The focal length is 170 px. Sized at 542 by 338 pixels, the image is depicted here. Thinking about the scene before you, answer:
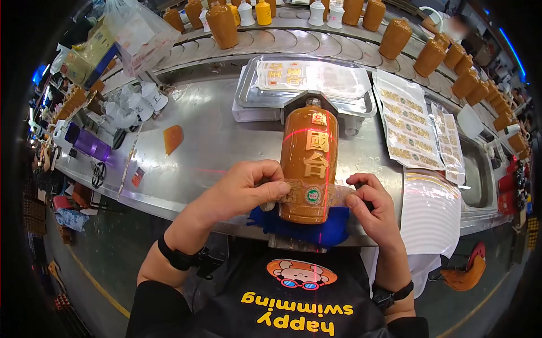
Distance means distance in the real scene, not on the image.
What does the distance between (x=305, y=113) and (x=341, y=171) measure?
0.157 meters

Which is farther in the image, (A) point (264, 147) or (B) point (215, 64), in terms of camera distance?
(B) point (215, 64)

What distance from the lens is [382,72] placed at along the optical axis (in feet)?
1.247

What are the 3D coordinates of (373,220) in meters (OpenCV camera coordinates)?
(0.134, 0.061, 0.218)

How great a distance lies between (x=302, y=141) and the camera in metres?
0.222

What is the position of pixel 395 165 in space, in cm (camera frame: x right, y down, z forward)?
(27.0, -2.9, 34.3)

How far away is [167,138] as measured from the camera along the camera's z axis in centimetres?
38.2

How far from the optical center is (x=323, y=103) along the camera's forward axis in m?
0.268

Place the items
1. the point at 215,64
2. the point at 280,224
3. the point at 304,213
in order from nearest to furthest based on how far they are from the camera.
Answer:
1. the point at 304,213
2. the point at 280,224
3. the point at 215,64

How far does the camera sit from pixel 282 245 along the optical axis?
0.294 m

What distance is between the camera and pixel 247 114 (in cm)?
36.4

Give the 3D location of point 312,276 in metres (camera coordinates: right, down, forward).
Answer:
(0.054, 0.164, 0.252)

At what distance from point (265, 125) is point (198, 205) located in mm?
256

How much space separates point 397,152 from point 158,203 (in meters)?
0.571

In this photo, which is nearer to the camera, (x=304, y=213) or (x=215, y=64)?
(x=304, y=213)

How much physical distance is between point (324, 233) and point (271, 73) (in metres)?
0.364

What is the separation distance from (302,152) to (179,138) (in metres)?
0.336

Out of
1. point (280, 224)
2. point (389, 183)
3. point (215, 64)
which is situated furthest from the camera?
point (215, 64)

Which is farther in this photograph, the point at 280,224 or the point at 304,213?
the point at 280,224

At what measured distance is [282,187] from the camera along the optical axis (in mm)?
218

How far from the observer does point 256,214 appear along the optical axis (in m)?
0.310

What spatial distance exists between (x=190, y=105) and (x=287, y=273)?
47.5 cm

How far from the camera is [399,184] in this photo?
33.2 centimetres
